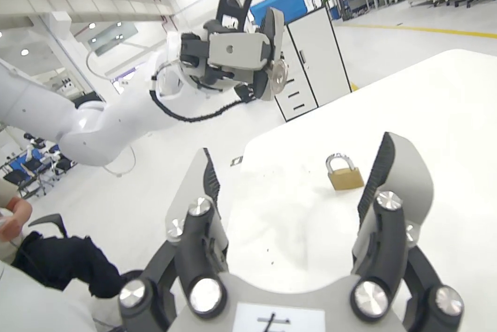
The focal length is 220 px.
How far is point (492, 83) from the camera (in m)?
0.363
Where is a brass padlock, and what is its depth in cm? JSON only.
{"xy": [345, 179], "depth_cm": 31.9}
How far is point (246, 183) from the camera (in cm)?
48.1
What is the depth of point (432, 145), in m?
0.317
